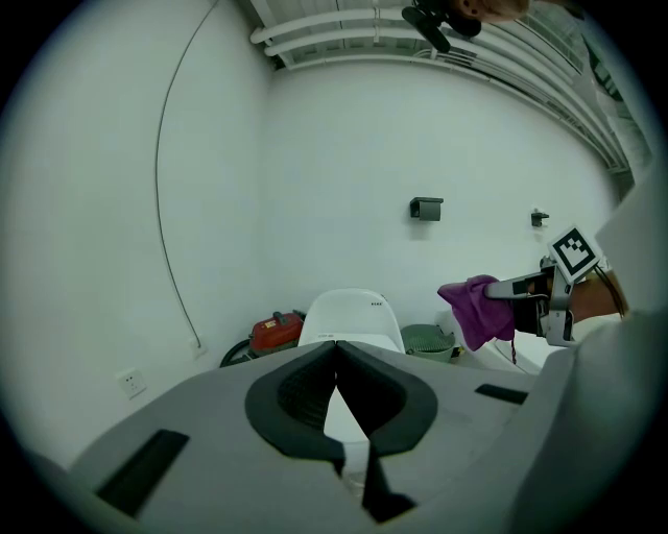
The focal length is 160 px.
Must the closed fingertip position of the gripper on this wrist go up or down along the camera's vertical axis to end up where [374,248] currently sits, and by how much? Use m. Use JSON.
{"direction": "up", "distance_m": 0.159}

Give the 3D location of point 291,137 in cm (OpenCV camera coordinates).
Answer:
(-31.4, -96.9, 97.4)

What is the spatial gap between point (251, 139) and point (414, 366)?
4.610ft

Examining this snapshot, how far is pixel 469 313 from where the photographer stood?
0.225 meters

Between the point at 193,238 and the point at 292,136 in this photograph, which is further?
the point at 292,136

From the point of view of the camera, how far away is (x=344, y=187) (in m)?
0.966

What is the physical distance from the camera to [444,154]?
832mm

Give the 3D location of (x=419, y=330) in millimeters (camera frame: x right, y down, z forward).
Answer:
(584, 443, 953)

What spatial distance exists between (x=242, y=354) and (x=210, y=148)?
1.184 meters

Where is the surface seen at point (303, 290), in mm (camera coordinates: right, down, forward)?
(-212, 177, 1086)

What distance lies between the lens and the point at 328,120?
0.920 m

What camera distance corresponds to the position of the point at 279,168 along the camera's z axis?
1013 millimetres

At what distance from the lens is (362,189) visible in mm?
950

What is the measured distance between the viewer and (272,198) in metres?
1.043

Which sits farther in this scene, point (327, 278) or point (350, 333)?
point (327, 278)

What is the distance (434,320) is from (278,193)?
142.4 cm

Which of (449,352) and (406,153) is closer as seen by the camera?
(449,352)

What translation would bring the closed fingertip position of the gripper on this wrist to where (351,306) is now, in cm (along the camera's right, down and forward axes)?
(7.4, 13.5, 59.7)

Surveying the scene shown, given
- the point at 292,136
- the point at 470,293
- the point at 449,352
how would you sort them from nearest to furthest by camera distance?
the point at 470,293 < the point at 449,352 < the point at 292,136

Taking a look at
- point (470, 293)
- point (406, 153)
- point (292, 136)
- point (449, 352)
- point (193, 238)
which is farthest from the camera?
point (292, 136)

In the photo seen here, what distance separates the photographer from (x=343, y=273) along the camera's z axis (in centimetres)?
103.0

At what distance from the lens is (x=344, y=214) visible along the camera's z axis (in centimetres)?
98.6

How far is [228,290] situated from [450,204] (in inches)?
58.13

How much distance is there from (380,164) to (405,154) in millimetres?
194

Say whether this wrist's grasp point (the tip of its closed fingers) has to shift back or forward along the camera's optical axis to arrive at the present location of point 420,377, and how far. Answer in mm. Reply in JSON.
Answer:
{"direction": "back", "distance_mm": 52}

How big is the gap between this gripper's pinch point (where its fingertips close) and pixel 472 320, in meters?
0.266

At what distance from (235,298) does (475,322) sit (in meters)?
1.045
